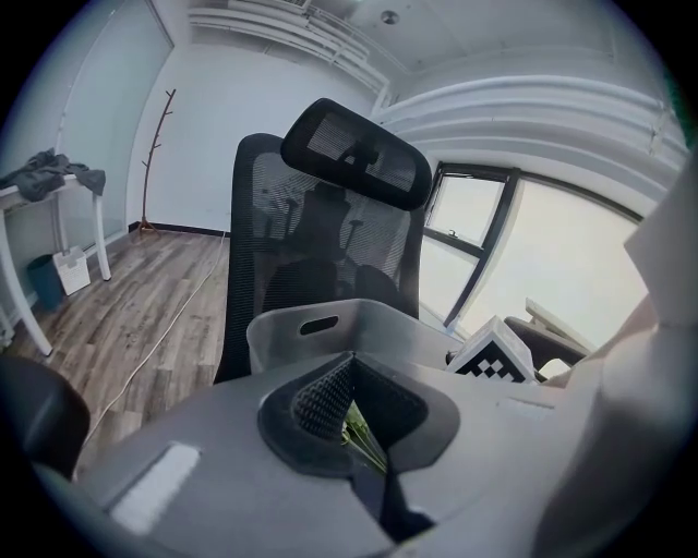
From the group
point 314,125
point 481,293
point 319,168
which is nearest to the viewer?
point 314,125

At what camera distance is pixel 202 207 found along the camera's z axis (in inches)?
61.58

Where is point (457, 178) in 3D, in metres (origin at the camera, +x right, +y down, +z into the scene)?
(1.213, -1.085, 1.518)

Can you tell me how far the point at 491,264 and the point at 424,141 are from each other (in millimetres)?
1567

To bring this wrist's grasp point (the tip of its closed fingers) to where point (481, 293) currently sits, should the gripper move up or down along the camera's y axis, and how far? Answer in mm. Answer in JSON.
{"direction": "down", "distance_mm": 136}

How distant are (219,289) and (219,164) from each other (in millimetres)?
1572

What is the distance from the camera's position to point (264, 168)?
0.860 ft

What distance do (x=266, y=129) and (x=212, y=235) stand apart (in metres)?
1.531

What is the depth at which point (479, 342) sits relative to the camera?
0.408 ft

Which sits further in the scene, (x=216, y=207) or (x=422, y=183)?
(x=216, y=207)

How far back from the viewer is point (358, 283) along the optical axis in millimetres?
355

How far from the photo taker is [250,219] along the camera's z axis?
25.4 centimetres

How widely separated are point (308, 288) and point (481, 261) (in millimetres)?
1600

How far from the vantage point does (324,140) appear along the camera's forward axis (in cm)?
26.4

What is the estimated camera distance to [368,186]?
0.356m

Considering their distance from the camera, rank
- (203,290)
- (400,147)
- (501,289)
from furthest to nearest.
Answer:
(501,289), (203,290), (400,147)

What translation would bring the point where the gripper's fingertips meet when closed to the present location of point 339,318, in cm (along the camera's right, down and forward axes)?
(-2.7, 2.8, 17.9)

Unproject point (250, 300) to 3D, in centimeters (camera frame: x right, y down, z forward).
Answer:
(-16.1, 4.3, 24.0)

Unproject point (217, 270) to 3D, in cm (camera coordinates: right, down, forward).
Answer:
(-117.2, -2.5, 122.5)

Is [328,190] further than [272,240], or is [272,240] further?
[328,190]

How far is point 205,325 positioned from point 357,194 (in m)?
1.049

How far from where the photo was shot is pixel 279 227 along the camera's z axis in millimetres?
280

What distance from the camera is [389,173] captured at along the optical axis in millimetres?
348

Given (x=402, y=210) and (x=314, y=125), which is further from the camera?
(x=402, y=210)

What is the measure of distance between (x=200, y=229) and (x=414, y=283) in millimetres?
2543

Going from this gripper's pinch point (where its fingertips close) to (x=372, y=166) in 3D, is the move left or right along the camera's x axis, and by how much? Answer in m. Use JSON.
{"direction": "right", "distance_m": 0.042}

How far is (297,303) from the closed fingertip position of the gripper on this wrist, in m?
0.202
